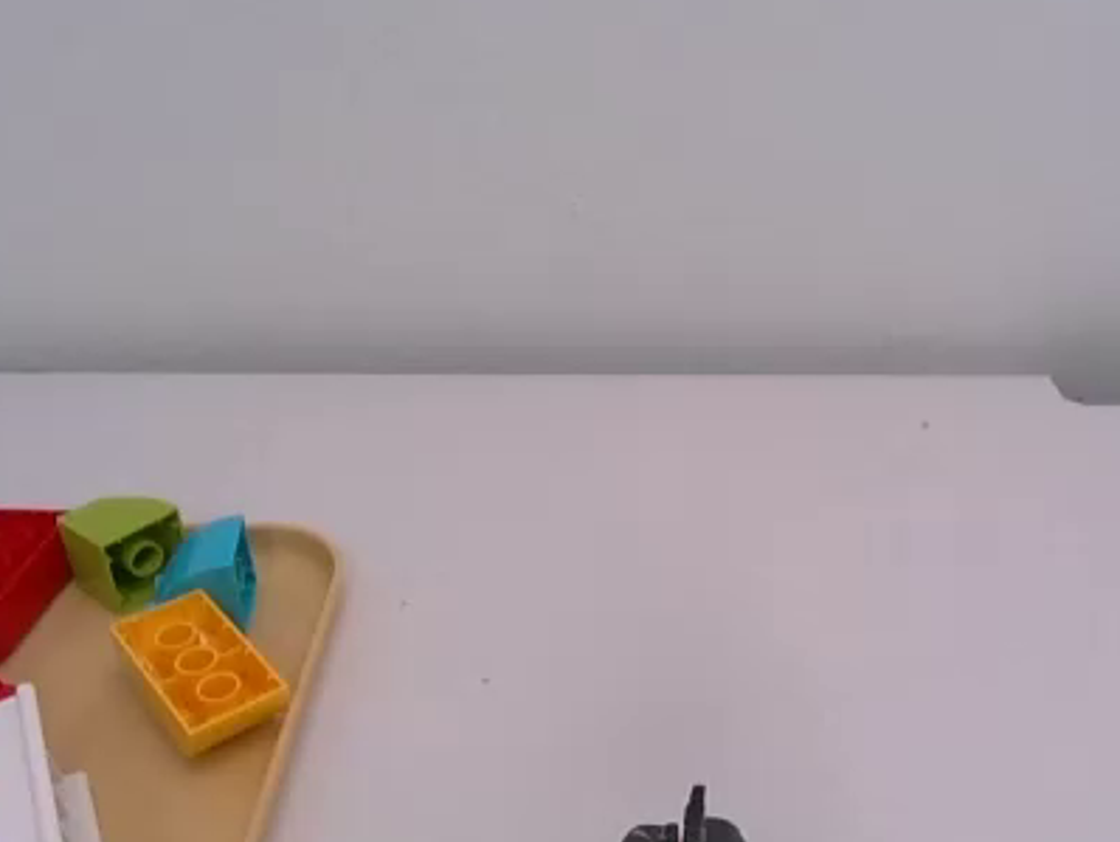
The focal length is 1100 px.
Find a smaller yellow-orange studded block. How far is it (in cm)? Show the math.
Location: (204, 665)
Edges: (147, 697), (250, 639)
Size in pixels = √((250 − 147)² + (697 − 639)²) = 118 px
True size ≈ 3.5 cm
Depth = focal length × true size / size in pixels = 1100 × 3.5 / 118 = 32.6 cm
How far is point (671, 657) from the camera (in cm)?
38.6
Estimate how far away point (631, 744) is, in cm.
35.3
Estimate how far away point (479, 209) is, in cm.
53.8
